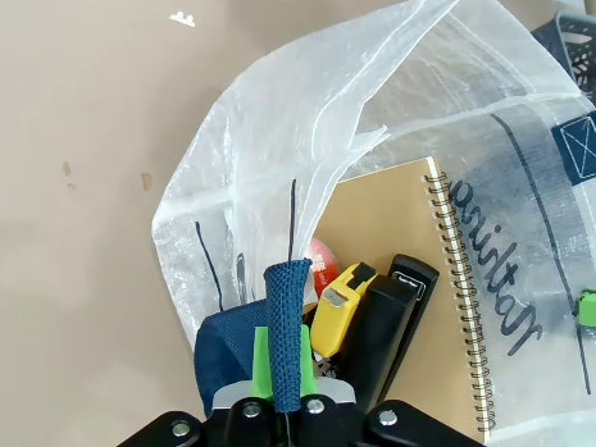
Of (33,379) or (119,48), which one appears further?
(119,48)

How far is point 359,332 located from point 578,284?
0.150m

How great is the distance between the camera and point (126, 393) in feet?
1.013

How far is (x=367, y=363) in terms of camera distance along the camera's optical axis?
0.280 metres

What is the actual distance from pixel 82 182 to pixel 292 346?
0.839ft

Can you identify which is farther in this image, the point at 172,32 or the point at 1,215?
the point at 172,32

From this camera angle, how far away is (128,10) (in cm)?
33.4

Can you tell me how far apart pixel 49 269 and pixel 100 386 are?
0.091m

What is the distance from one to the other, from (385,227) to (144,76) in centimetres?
21.5

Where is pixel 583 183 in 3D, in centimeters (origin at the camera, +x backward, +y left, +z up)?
(-24.2, -17.1, 2.5)

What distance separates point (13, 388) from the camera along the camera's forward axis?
0.274m

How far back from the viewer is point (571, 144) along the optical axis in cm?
23.5

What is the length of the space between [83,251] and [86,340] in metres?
0.063

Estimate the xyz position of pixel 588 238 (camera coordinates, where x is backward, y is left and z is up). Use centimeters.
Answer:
(-25.2, -18.2, -0.8)

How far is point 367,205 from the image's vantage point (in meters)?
0.309

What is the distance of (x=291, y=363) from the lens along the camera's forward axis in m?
0.116

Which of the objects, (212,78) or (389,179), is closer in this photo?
(389,179)

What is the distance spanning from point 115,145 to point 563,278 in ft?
1.081

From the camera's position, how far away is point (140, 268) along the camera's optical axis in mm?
324

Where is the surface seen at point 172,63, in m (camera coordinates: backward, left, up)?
(-0.347, 0.100, 0.128)

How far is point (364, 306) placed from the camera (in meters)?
0.280
